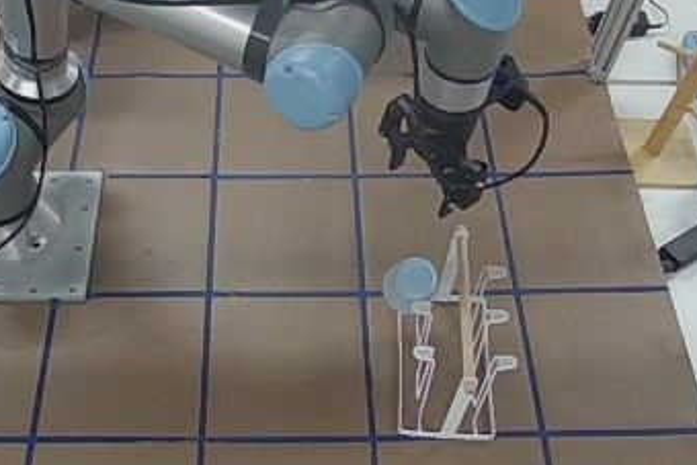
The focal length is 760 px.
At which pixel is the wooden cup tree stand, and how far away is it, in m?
(675, 152), 1.400 m
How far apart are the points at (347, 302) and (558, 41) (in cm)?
72.6
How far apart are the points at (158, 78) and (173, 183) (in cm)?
24.9
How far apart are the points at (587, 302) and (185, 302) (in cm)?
61.9
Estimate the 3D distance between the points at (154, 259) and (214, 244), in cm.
9.8
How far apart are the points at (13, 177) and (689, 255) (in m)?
1.096
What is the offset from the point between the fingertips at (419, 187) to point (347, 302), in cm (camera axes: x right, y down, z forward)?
-7.1, 13.6, 22.1
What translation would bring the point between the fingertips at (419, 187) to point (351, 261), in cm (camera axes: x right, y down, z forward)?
-6.2, 6.9, 25.7
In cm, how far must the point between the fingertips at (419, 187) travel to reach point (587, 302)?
38.8
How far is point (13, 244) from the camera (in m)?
1.156
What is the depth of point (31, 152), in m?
1.084
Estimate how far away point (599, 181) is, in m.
1.285
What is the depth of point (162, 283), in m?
1.191
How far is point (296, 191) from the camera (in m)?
1.282
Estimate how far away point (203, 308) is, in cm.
116.9
